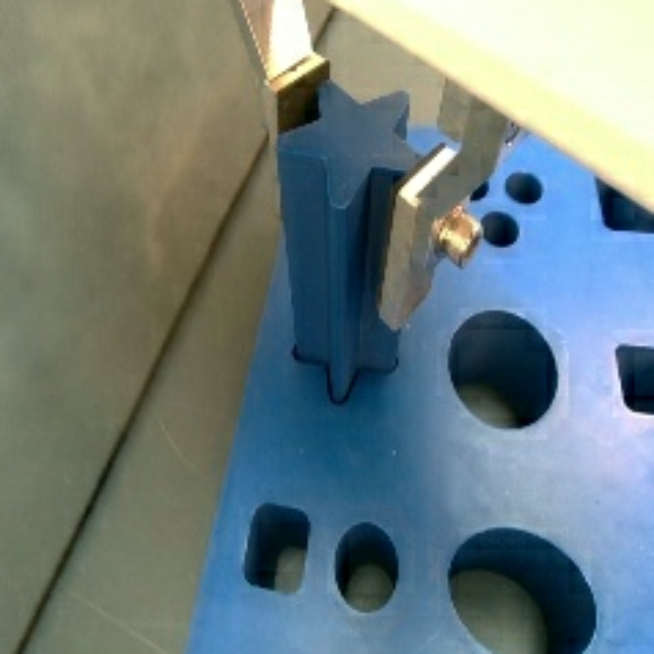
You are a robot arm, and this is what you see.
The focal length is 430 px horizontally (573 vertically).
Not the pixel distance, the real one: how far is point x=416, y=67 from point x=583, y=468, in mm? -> 291 mm.
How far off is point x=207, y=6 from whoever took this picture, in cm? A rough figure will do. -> 32 cm.
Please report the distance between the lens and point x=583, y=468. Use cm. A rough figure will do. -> 16 cm.
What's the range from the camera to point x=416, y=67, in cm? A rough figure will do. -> 36 cm.
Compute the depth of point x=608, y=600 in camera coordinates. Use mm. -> 138 mm.
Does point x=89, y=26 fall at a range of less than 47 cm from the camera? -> Yes.
